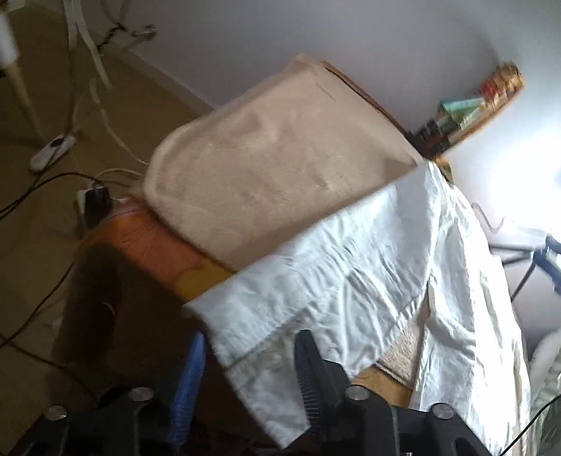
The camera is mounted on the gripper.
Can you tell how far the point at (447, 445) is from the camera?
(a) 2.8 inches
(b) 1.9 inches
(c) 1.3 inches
b
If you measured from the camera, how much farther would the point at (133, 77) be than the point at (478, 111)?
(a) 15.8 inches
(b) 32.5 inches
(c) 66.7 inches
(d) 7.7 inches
d
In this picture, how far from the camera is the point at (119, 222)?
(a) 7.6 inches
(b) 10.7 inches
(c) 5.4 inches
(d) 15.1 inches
c
